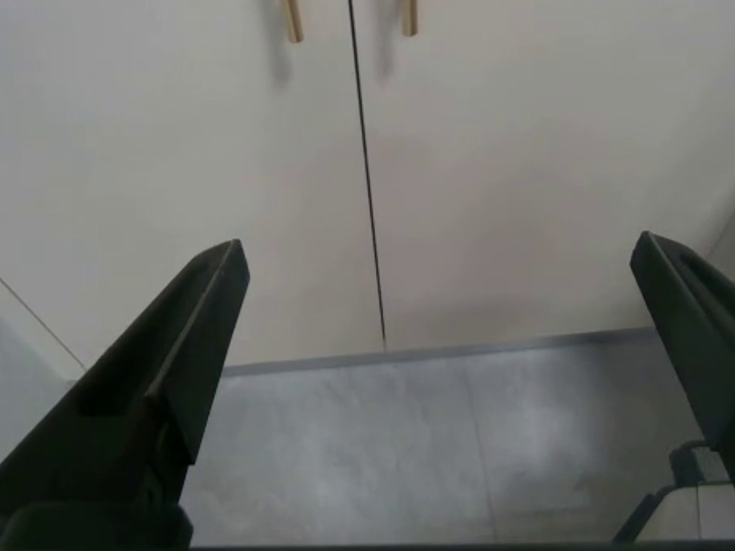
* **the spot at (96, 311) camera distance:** 58.2 cm
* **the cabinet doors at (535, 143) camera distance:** 44.1 cm
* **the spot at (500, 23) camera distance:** 35.9 cm
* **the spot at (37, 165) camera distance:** 43.2 cm
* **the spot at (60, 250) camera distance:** 50.8 cm
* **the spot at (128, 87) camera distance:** 38.4 cm
